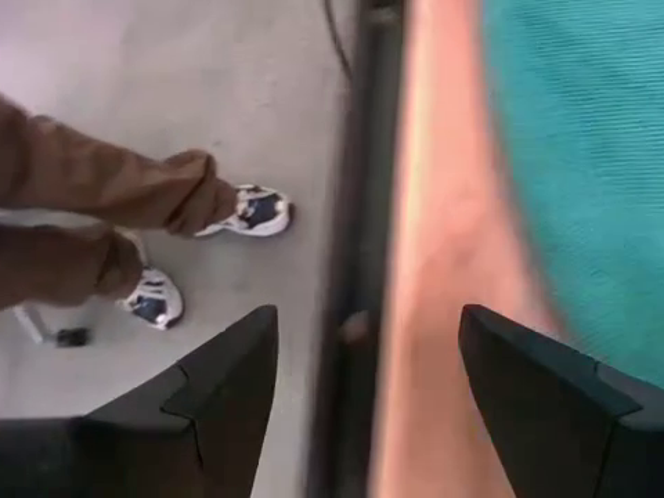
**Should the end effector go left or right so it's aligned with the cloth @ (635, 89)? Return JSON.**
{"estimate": "right"}

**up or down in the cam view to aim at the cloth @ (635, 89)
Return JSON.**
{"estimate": "up"}

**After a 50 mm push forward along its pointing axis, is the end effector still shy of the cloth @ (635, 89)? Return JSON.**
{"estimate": false}

